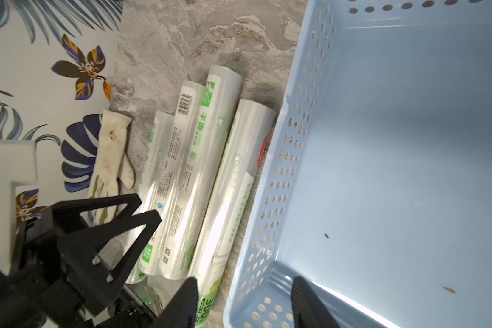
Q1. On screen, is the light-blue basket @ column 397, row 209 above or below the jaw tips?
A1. above

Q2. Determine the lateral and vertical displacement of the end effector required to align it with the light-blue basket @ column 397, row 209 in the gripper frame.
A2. right: 14.8 centimetres, down: 2.9 centimetres

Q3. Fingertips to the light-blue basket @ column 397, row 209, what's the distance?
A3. 18.2 centimetres

